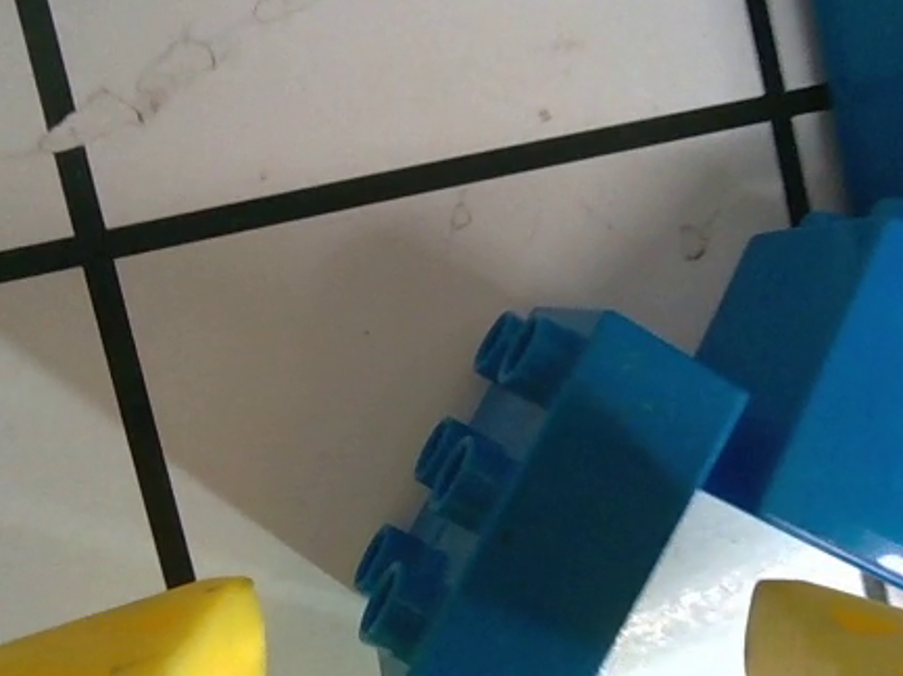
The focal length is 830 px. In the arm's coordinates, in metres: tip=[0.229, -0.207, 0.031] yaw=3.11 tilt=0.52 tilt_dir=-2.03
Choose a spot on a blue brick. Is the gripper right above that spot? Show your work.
Blue brick: at (547, 533)
Where the gripper would land: (502, 618)
Offset right in the image ~ 0.003 m
Offset up in the image ~ 0.011 m
Image right, in the arm's axes = (cos(yaw), sin(yaw)) = (cos(3.11), sin(3.11)) = (-1.000, 0.032)
Image up, in the arm's axes = (-sin(yaw), cos(yaw)) = (-0.032, -1.000)
Move = offset right * image right + offset up * image up = 0.003 * (-1.000, 0.032) + 0.011 * (-0.032, -1.000) = (-0.003, -0.011) m
Target = tip + move = (0.229, -0.207) + (-0.003, -0.011) = (0.226, -0.218) m
Length of the move = sqrt((-0.003)**2 + (-0.011)**2) = 0.011 m
Lined up (within 0.02 m)? 0.011 < 0.02, so yes
